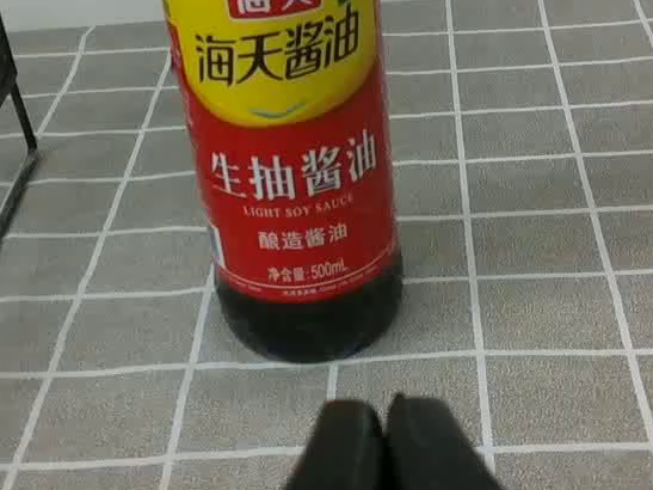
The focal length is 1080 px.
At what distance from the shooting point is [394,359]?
38.2 cm

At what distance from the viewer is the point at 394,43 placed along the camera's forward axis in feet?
1.861

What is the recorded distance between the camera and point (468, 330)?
39.0cm

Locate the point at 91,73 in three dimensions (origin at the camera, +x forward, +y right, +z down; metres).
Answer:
(0.578, -0.126, -0.092)

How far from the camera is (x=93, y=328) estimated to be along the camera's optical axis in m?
0.415

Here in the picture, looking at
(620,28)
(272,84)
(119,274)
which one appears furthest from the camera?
(620,28)

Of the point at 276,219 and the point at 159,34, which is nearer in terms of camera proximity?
the point at 276,219

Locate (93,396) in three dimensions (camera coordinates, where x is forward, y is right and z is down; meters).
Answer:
(0.386, -0.082, 0.053)

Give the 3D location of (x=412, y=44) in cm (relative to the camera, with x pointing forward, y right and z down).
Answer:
(56.5, 4.5, -10.5)

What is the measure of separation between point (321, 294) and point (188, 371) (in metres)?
0.069

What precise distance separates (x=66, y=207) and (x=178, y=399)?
0.462 feet

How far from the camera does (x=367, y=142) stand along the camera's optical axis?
0.322 m

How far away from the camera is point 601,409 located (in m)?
0.355

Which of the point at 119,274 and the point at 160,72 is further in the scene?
the point at 160,72

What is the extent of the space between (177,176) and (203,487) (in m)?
0.184

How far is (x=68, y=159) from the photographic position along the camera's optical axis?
51.6 cm

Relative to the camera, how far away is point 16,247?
1.525 feet

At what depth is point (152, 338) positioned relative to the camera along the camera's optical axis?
1.336 feet

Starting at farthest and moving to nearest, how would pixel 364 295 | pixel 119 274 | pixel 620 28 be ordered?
1. pixel 620 28
2. pixel 119 274
3. pixel 364 295

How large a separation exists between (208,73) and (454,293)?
0.153 meters

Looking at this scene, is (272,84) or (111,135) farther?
(111,135)

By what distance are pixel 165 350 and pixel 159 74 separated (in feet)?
0.703

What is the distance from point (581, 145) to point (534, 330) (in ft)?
0.400
